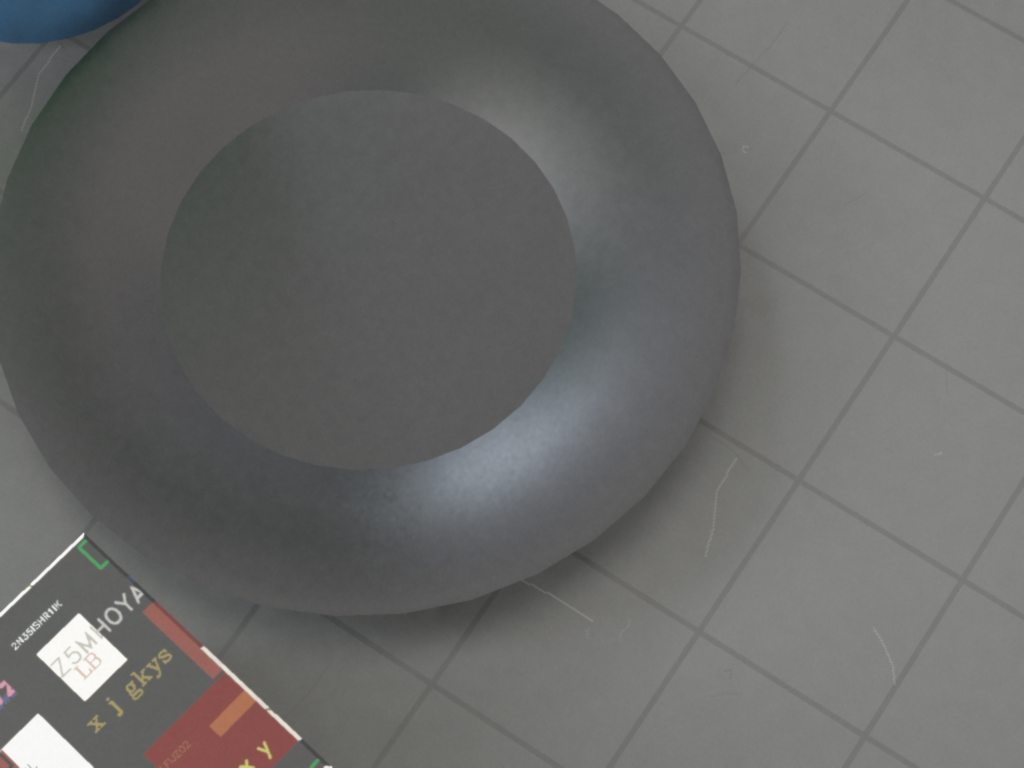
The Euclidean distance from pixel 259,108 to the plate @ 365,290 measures 5.4 cm.
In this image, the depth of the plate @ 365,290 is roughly 55.6 cm.
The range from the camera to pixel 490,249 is 56.0 cm.
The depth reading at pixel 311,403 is 54.6 cm.
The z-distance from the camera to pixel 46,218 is 55.4 cm.
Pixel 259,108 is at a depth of 57.3 cm.
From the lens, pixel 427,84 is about 57.5 cm away.
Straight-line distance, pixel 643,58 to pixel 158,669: 20.1 cm.
